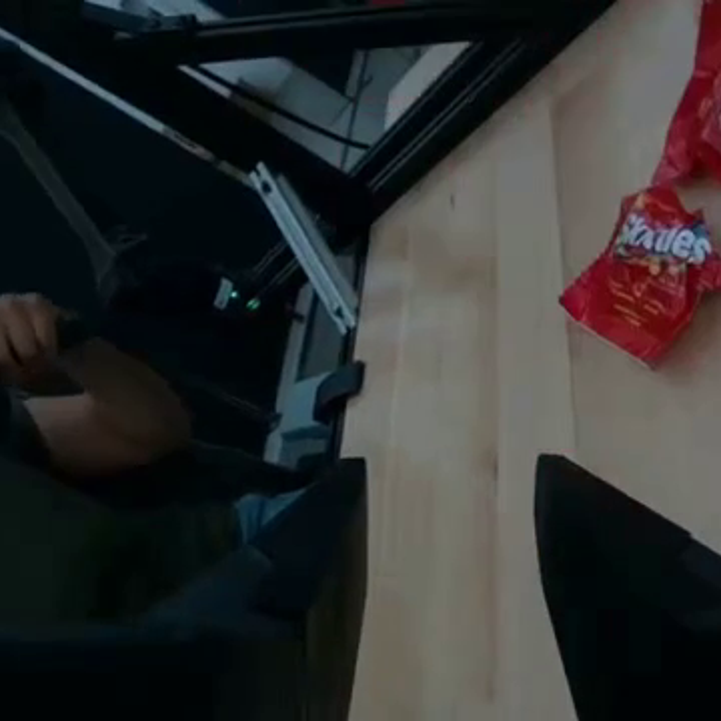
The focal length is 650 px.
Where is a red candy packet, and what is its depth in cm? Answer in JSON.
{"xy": [633, 299], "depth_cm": 27.0}
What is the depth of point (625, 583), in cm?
7.0
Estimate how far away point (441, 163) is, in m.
0.502
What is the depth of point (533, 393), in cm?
31.4
